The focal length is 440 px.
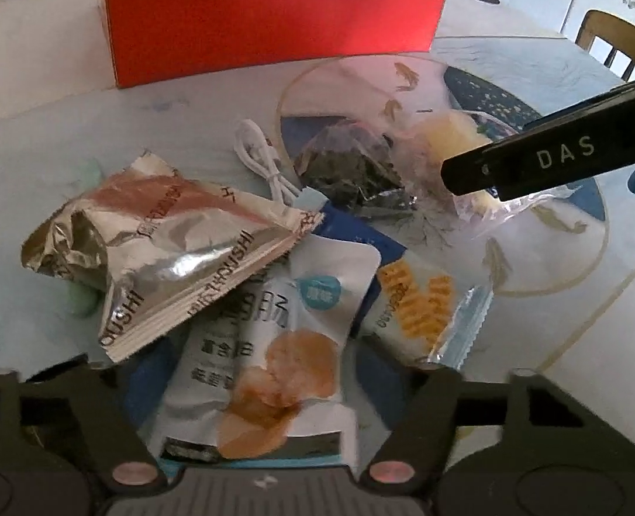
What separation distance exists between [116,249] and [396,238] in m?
0.135

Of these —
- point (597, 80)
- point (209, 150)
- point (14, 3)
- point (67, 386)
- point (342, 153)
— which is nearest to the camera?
point (67, 386)

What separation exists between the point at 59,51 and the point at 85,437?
356mm

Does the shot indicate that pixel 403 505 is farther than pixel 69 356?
No

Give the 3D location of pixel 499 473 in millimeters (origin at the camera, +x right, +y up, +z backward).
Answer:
(29, -34, -59)

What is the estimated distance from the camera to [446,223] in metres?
0.229

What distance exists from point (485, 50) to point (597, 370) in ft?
1.162

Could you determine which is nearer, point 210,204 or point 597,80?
point 210,204

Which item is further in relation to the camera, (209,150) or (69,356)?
(209,150)

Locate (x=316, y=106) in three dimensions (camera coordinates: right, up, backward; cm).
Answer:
(0.0, 10.1, -27.9)

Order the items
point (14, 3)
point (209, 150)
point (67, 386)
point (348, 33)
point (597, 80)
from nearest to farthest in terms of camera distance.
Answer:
point (67, 386), point (209, 150), point (348, 33), point (14, 3), point (597, 80)

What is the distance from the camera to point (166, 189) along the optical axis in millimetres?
168

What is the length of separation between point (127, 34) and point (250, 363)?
22.2cm

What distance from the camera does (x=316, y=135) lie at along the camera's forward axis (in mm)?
252

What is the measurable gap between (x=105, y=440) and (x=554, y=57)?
585 mm

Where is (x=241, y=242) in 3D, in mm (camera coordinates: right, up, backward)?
(-28, 6, -162)

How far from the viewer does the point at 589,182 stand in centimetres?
28.6

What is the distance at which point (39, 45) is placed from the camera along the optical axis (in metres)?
0.300

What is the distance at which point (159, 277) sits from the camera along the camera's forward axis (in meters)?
0.137

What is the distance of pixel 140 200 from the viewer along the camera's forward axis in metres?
0.156

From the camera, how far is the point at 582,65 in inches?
18.36

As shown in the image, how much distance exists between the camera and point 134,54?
0.249 meters

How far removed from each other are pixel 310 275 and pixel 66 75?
10.06 inches
